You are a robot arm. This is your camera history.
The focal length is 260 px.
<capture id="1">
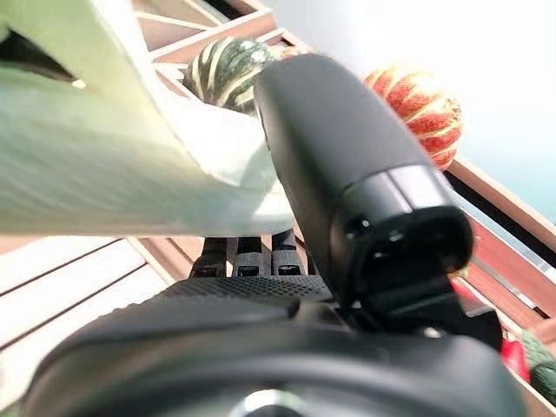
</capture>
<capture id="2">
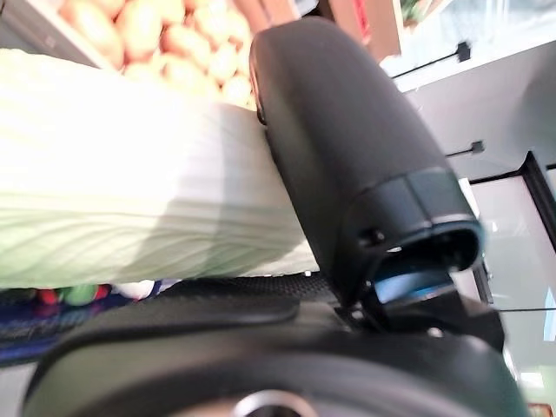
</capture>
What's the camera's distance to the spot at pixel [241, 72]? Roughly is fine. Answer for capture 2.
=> 46 cm
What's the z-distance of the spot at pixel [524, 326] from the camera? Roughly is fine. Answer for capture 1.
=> 44 cm
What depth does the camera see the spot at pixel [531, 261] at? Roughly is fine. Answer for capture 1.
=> 43 cm
